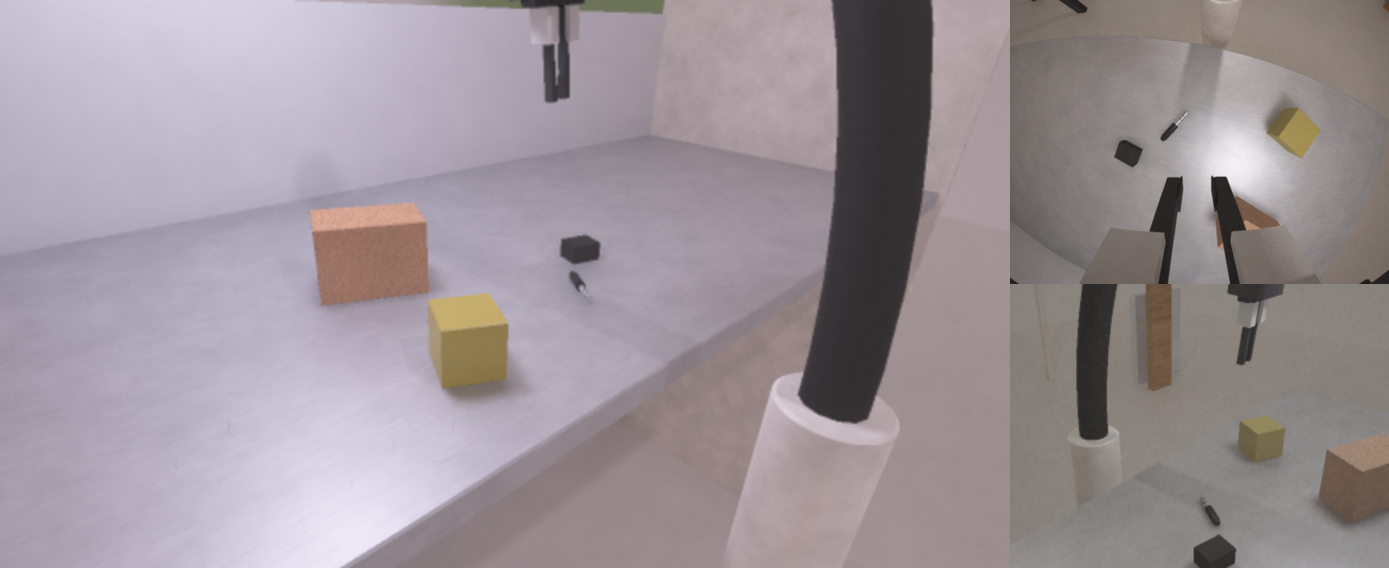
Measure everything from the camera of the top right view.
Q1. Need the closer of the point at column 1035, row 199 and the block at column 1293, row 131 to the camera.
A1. The block at column 1293, row 131.

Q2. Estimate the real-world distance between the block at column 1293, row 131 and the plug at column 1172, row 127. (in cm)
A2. 19.4 centimetres.

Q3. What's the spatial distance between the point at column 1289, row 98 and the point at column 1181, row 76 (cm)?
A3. 19.7 centimetres.

